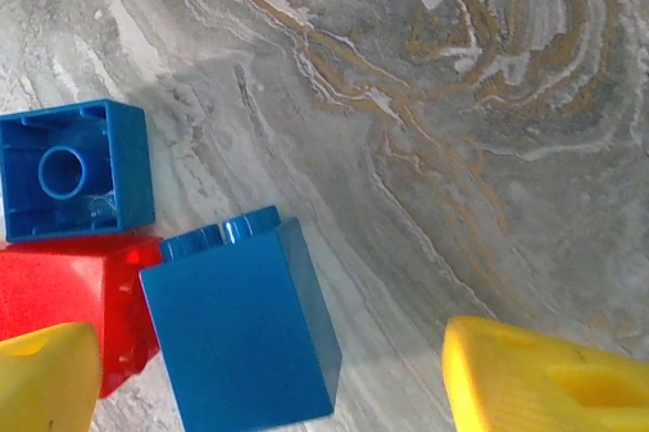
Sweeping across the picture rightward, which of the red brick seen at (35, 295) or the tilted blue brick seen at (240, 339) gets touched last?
the tilted blue brick

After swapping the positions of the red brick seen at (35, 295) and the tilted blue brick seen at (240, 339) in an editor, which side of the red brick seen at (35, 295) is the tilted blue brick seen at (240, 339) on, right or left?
left

